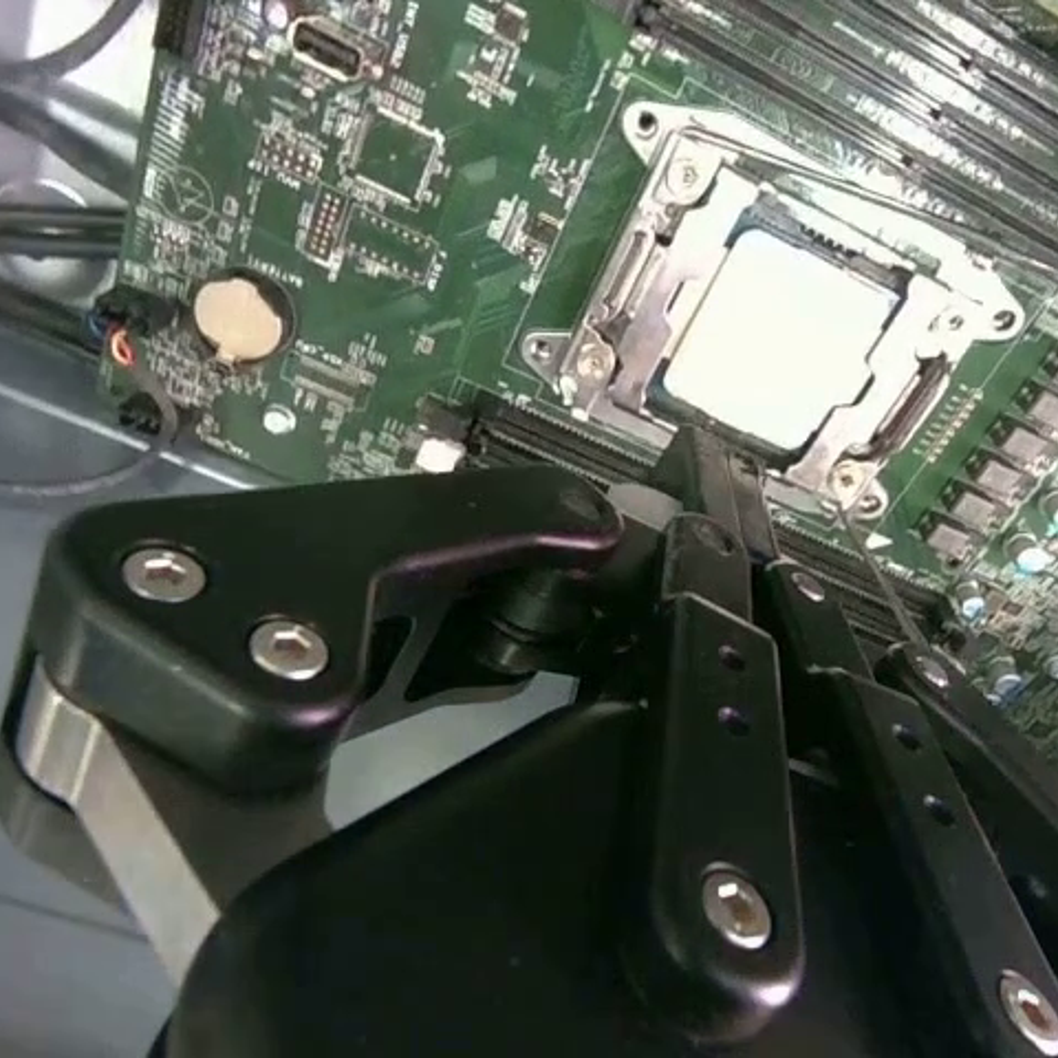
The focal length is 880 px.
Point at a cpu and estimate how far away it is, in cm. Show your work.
Pixel: (776, 333)
Endpoints: (738, 428), (822, 260)
Span in the image = sqrt((822 - 738)^2 + (428 - 260)^2) = 188 px
Real span: about 4.4 cm
Depth = focal length * real span / span in the image = 880 * 4.4 / 188 = 20.6 cm
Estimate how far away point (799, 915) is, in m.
0.065
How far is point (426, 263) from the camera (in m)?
0.202
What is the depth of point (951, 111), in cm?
18.1
